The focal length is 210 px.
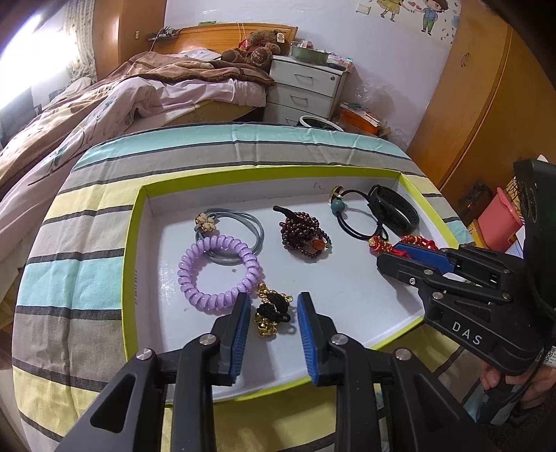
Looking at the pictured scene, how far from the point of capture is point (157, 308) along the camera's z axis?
11.9cm

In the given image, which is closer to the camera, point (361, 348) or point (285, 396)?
point (361, 348)

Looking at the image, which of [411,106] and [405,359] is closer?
[405,359]

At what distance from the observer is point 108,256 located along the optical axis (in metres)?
0.13

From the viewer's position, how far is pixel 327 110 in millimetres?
1005

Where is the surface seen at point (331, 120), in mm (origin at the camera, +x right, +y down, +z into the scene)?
(338, -747, 1119)

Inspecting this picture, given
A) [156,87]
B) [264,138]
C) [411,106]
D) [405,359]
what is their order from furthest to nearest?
[411,106] > [156,87] > [264,138] > [405,359]

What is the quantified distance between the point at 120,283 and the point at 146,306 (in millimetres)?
34

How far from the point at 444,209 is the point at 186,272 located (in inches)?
14.05

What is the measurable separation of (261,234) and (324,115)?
45.92 inches

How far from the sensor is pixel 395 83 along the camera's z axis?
1002mm

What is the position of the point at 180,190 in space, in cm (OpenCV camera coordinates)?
(-7.7, -4.3, 15.6)

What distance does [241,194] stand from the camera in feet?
0.59

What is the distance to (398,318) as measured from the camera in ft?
0.46

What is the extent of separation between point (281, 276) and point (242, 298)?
43 mm

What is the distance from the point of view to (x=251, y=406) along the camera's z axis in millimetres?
96

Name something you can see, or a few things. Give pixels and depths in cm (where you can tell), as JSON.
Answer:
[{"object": "wooden wardrobe", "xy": [487, 115]}, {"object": "purple coil band", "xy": [217, 273]}, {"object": "flower", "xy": [229, 226], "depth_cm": 16.7}, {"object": "black-and-gold bracelet", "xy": [271, 309]}, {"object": "dark bead bracelet", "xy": [306, 236]}]

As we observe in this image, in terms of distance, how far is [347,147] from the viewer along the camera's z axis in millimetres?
296
